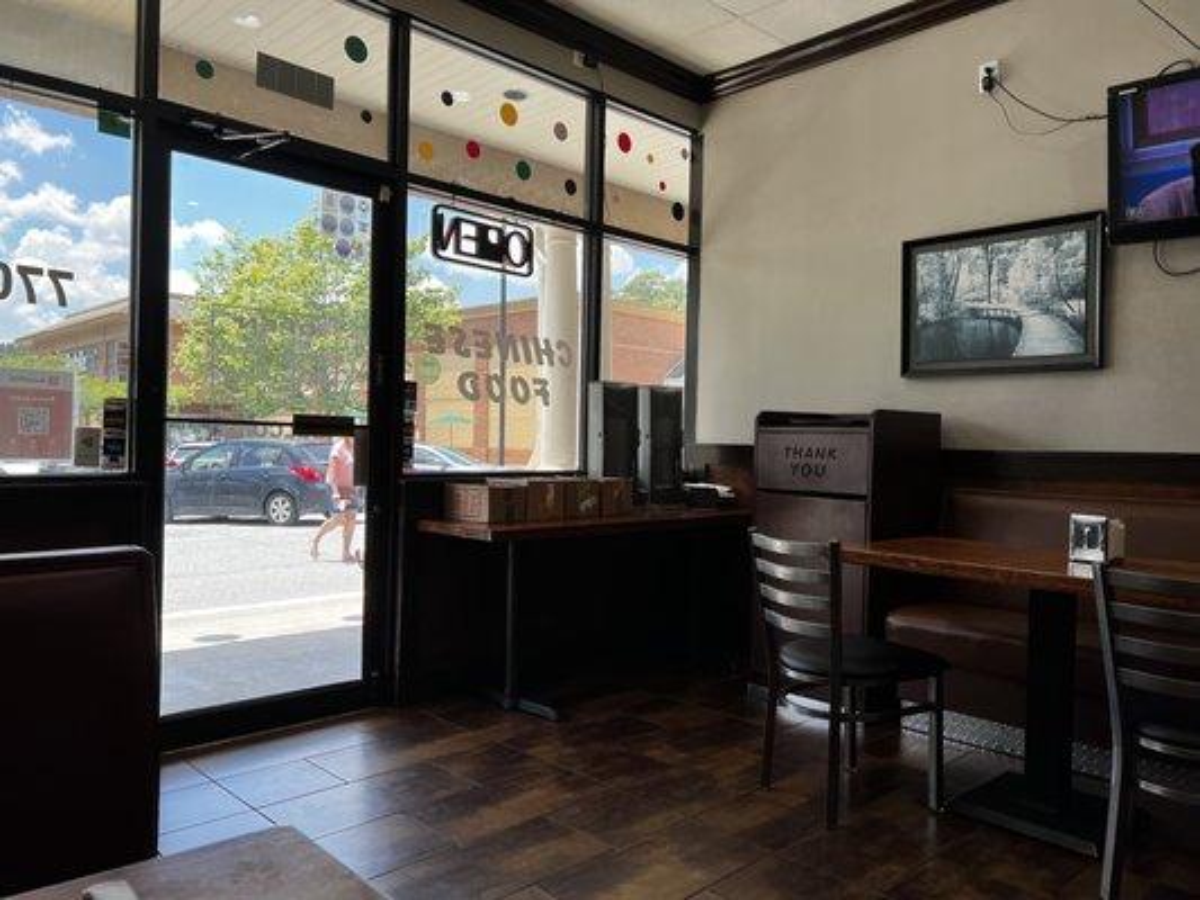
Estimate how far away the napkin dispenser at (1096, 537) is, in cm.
279.0
